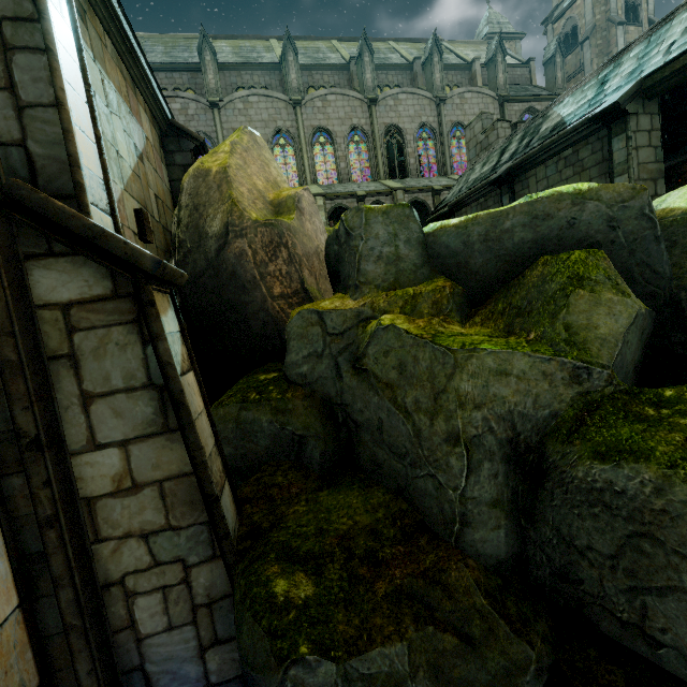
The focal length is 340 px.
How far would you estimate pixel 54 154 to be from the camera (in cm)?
229

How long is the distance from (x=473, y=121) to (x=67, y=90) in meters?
16.9

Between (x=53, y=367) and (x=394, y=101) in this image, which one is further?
(x=394, y=101)

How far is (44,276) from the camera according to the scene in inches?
91.5

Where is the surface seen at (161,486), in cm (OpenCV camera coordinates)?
(-137, 108, 258)

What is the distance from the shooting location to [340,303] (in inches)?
168

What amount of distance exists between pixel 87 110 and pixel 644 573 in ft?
16.7

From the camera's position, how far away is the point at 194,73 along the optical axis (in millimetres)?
27828

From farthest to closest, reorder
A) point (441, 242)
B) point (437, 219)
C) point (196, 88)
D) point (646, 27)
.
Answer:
1. point (646, 27)
2. point (196, 88)
3. point (437, 219)
4. point (441, 242)

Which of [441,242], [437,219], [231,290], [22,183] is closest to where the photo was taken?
[22,183]

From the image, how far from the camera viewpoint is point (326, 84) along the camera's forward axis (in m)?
30.1

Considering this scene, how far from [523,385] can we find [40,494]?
11.3 feet

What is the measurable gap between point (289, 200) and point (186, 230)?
6.34 ft

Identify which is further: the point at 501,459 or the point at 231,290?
the point at 231,290

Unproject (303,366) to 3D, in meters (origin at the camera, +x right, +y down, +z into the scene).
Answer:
(-0.52, 0.30, 4.41)

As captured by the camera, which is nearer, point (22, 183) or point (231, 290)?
point (22, 183)

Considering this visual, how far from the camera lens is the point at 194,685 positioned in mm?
2732

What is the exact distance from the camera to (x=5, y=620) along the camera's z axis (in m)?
2.12

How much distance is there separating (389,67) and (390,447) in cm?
3811

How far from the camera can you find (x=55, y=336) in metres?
2.36

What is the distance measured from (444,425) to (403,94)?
3330 cm

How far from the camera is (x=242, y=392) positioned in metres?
4.71

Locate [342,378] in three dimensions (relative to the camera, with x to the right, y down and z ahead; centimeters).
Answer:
(-1, 41, 408)
